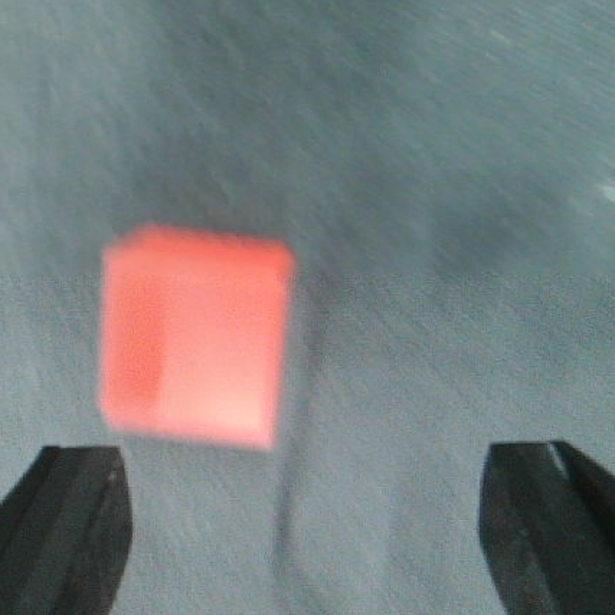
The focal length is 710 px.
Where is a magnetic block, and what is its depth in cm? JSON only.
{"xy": [196, 300], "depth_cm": 14.5}
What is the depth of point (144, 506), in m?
0.185
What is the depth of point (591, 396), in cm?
17.1
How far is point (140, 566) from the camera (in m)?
0.189
